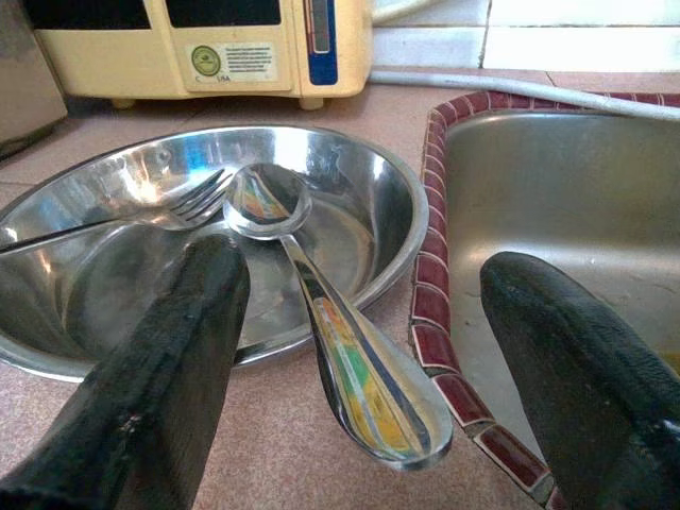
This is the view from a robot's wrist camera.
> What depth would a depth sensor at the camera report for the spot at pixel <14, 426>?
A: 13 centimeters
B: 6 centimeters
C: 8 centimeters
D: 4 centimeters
A
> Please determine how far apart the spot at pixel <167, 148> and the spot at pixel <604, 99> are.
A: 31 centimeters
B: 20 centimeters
A
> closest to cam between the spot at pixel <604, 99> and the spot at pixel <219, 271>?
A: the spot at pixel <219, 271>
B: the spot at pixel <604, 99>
A
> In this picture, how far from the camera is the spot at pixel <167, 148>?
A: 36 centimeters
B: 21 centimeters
B
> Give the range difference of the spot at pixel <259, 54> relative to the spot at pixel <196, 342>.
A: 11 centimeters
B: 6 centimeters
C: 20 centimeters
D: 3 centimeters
C
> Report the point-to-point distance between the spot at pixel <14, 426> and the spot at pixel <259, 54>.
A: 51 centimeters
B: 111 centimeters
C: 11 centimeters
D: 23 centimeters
D
